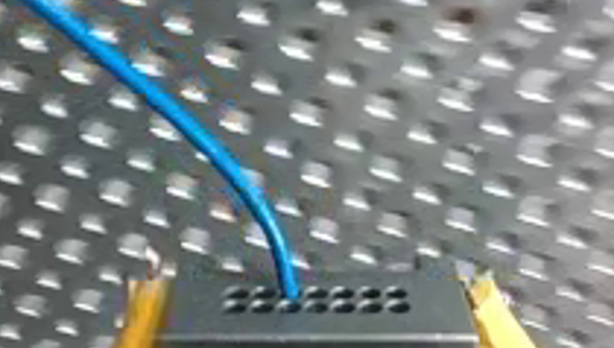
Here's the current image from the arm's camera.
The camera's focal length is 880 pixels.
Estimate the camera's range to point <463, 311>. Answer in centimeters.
Around 12 cm

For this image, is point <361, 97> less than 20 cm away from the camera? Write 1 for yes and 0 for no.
0

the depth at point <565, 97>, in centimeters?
Around 23 cm

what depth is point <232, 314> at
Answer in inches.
Around 5 in

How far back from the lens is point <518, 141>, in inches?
Around 9 in

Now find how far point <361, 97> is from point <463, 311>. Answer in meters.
Around 0.12 m

